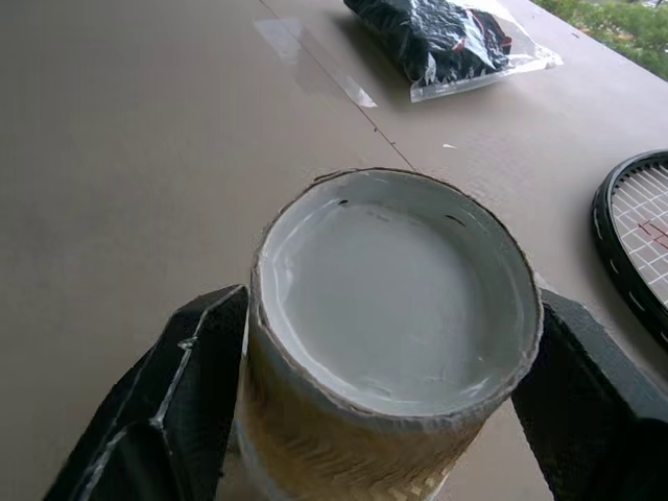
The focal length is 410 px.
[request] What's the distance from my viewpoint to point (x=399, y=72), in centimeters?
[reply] I'd say 40.6 cm.
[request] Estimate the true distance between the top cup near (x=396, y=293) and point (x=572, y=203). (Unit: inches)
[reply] My estimate is 12.1 in.
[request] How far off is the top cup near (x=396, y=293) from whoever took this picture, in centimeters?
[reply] Close to 7.9 cm.
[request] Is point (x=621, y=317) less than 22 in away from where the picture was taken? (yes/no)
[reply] Yes.
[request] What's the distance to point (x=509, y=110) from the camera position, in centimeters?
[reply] It's roughly 39.8 cm from the lens.
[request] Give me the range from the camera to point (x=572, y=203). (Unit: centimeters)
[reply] Approximately 32.4 cm.
